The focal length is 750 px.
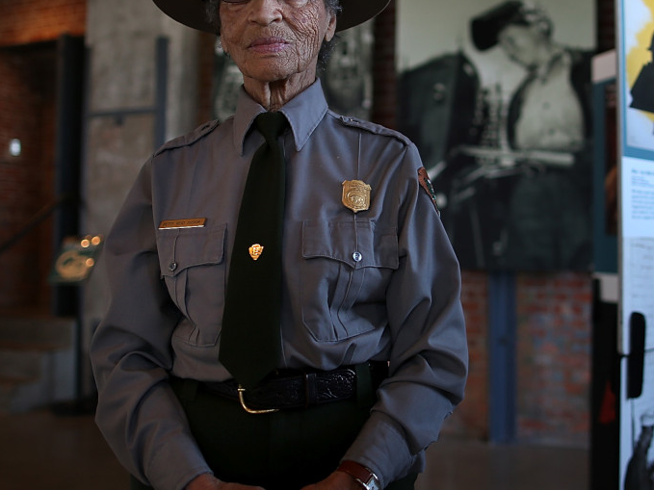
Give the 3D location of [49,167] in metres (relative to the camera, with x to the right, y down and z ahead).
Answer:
(-2.89, -0.82, 8.03)

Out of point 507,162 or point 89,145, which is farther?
point 89,145

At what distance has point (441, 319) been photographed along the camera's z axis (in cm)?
128

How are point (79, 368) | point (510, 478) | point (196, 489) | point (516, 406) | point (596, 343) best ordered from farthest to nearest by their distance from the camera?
point (79, 368) > point (516, 406) > point (510, 478) > point (596, 343) > point (196, 489)

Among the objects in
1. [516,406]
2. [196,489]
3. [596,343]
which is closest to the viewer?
[196,489]

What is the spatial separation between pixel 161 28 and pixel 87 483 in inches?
137

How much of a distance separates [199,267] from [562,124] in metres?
3.59

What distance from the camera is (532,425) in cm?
474

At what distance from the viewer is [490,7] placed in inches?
181

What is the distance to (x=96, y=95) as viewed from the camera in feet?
20.5

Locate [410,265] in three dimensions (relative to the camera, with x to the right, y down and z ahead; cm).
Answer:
(14, 3, 127)

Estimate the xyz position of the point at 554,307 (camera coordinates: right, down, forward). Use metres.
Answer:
(1.42, 0.39, 4.64)

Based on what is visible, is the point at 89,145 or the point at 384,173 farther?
the point at 89,145

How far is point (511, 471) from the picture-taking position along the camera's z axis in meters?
4.16

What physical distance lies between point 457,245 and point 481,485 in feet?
4.83

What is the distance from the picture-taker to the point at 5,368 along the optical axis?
6.16 metres

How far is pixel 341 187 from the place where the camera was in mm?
1308

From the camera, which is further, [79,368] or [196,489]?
[79,368]

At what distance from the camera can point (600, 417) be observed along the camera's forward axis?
306 cm

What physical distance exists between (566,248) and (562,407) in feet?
3.32

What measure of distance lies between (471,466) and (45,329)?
3.82 metres

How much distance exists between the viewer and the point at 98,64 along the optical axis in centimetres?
624

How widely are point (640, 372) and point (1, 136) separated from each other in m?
6.93
